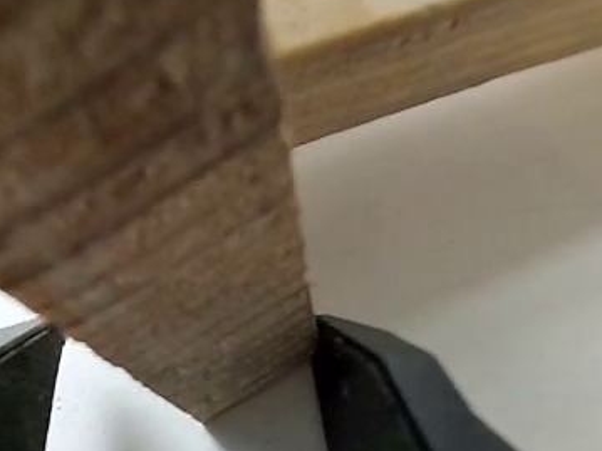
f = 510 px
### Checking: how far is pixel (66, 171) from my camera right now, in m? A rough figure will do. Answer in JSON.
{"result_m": 0.04}

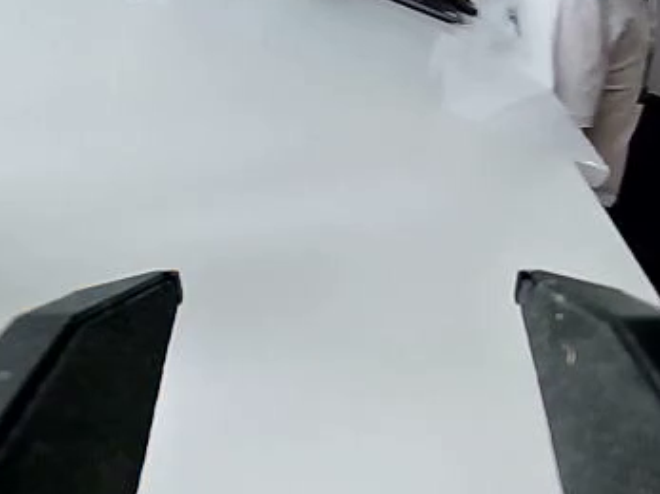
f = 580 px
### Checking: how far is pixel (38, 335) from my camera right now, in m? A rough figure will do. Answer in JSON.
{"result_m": 0.07}

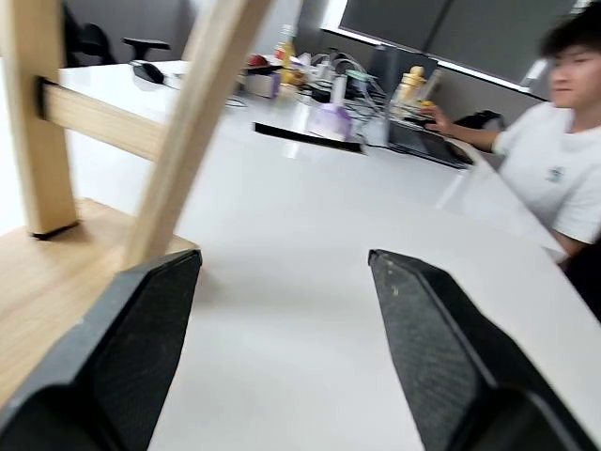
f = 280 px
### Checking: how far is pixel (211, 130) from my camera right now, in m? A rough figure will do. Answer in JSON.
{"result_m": 0.17}

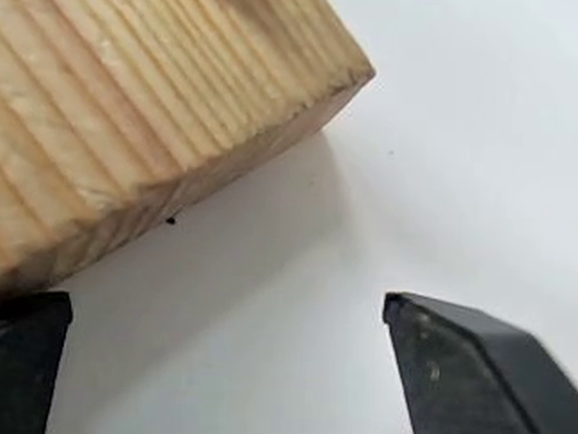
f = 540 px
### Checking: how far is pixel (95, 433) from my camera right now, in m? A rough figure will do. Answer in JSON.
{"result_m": 0.09}

